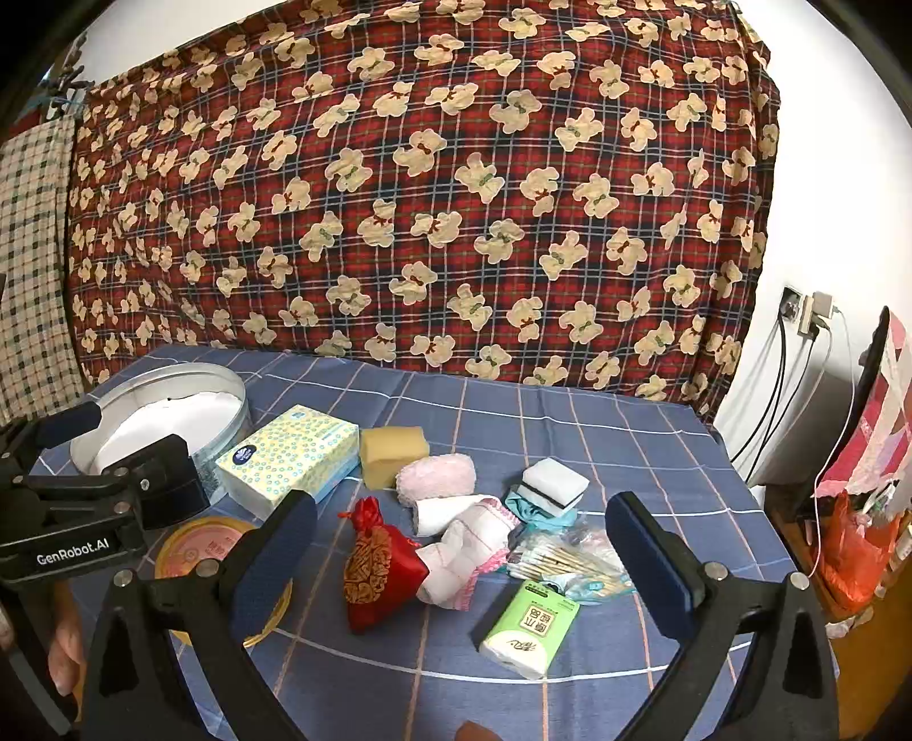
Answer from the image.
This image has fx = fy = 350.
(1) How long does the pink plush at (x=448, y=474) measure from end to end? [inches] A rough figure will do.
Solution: approx. 3 inches
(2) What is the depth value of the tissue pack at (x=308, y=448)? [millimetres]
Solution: approx. 307 millimetres
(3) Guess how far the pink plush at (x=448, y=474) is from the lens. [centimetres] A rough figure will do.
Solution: approx. 30 centimetres
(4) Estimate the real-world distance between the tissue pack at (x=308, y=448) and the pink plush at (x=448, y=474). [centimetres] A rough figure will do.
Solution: approx. 13 centimetres
